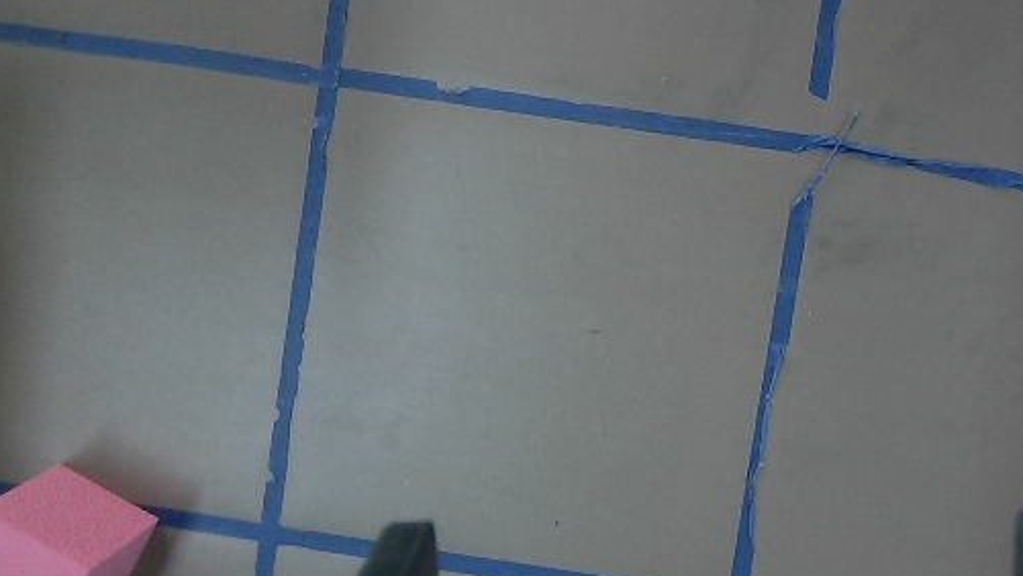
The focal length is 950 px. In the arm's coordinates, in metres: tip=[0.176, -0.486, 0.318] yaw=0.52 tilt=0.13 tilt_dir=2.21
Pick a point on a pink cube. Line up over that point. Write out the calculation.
Pink cube: at (66, 540)
Where the gripper would land: (690, 327)
Error right in the picture ≈ -0.294 m
Error up in the picture ≈ -0.089 m
Picture right, in the arm's axes = (cos(yaw), sin(yaw)) = (cos(0.52), sin(0.52)) = (0.868, 0.497)
Picture up, in the arm's axes = (-sin(yaw), cos(yaw)) = (-0.497, 0.868)
Move = error right × picture right + error up × picture up = -0.294 × (0.868, 0.497) + (-0.089) × (-0.497, 0.868) = (-0.211, -0.223) m
New position = tip + move = (0.176, -0.486) + (-0.211, -0.223) = (-0.035, -0.709) m
Distance to move = √((-0.211)² + (-0.223)²) = 0.307 m
Already lined up (within 0.02 m)? 0.307 ≥ 0.02, so no
